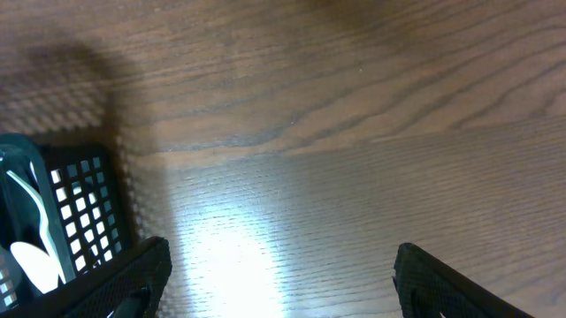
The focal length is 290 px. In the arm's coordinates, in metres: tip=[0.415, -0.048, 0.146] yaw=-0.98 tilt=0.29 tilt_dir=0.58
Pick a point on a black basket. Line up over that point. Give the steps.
Black basket: at (69, 172)
Going straight down, the gripper lands at: (281, 172)
Gap right in the picture ≈ -0.148 m
Gap up in the picture ≈ 0.009 m
Picture right, in the arm's axes = (cos(yaw), sin(yaw)) = (cos(-0.98), sin(-0.98)) = (0.557, -0.830)
Picture up, in the arm's axes = (-sin(yaw), cos(yaw)) = (0.830, 0.557)
Move = gap right · picture right + gap up · picture up = -0.148 · (0.557, -0.830) + 0.009 · (0.830, 0.557) = (-0.075, 0.128) m
Target = tip + move = (0.415, -0.048) + (-0.075, 0.128) = (0.340, 0.080) m
Length of the move = √((-0.075)² + 0.128²) = 0.148 m
Lined up to begin with (within 0.02 m)? 0.148 ≥ 0.02, so no
